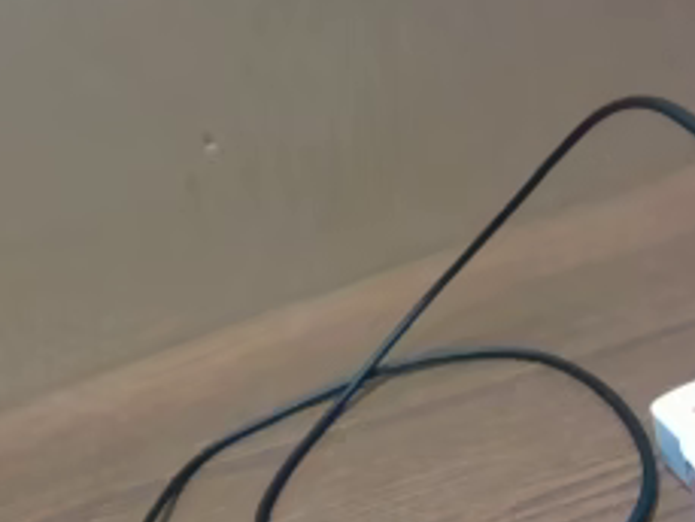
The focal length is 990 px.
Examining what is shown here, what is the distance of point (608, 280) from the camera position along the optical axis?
53.9cm

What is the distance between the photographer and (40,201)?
23.15 inches

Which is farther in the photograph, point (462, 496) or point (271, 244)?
point (271, 244)

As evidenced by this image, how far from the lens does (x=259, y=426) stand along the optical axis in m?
0.50

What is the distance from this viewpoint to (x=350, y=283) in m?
0.64

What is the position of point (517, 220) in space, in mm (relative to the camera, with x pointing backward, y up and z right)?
(-636, 23, 97)

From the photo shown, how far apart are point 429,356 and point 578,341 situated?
70 millimetres

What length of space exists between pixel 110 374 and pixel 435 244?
21.9 centimetres

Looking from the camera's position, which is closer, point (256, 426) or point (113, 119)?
point (256, 426)

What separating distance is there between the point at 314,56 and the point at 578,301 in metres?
0.20

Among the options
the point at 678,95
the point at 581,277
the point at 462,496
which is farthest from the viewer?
the point at 678,95

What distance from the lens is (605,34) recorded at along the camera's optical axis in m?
0.62

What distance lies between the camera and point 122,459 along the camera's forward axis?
1.681ft

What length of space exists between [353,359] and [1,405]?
25.1 cm

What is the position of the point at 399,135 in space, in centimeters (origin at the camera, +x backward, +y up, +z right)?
(-61.4, 7.3, 2.7)

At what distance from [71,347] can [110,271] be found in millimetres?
59

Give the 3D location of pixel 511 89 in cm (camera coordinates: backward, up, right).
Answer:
(-61.7, 9.7, 8.9)

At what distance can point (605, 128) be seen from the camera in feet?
2.08

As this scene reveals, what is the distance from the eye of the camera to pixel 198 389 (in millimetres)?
563

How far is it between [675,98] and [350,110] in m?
0.19

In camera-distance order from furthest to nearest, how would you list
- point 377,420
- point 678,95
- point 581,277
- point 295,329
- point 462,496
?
point 678,95 > point 295,329 > point 581,277 > point 377,420 > point 462,496

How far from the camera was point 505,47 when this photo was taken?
60.9 centimetres

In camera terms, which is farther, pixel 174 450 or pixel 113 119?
pixel 113 119
